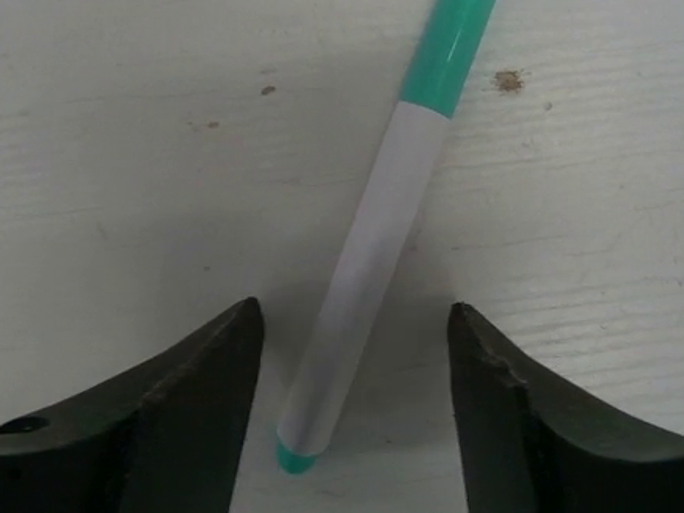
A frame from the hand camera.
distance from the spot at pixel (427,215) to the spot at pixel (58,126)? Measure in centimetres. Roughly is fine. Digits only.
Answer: 9
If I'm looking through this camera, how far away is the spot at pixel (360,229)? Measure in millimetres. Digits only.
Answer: 147
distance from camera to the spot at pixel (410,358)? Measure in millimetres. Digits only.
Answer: 153
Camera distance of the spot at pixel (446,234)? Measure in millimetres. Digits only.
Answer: 147
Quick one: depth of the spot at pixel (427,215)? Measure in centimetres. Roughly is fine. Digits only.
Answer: 15
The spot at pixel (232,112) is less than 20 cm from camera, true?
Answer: yep
